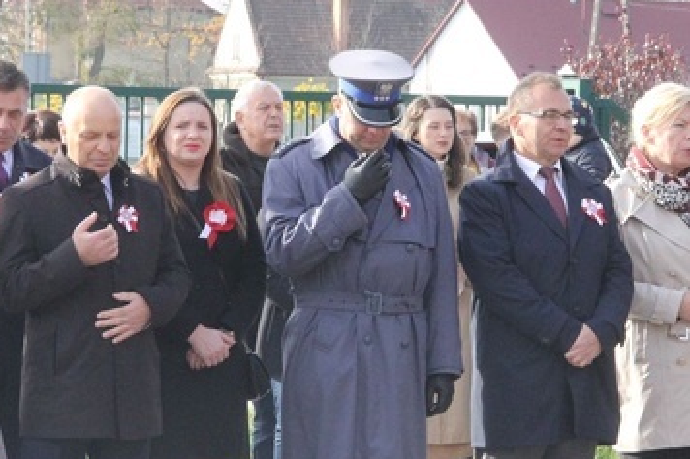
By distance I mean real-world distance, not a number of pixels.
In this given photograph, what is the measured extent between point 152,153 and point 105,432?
1120mm

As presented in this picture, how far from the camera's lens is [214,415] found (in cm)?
729

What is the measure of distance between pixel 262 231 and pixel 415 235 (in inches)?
21.7

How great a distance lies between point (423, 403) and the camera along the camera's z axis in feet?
23.9

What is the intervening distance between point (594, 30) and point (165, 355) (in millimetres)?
46039

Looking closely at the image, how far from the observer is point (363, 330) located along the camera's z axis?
282 inches

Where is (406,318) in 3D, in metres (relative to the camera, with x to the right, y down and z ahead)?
(0.22, 0.32, 7.23)

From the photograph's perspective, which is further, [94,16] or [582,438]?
[94,16]

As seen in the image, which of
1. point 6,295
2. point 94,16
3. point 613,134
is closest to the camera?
point 6,295

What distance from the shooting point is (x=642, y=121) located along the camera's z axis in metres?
7.62

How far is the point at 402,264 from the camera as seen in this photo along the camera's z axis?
23.6 ft

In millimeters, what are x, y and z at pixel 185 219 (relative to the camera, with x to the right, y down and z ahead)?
(-585, -35, 7371)

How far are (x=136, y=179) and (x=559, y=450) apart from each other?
183cm

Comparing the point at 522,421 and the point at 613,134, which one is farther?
the point at 613,134

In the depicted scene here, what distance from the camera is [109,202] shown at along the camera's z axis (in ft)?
23.2

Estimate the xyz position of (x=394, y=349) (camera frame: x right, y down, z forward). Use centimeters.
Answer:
(18, 43, 718)

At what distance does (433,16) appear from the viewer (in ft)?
226

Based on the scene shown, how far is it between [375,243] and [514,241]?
545mm

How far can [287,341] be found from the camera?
7.27 meters

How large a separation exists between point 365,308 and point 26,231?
1226mm

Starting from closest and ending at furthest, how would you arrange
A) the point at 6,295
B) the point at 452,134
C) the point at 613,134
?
the point at 6,295, the point at 452,134, the point at 613,134

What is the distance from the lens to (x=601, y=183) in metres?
7.59
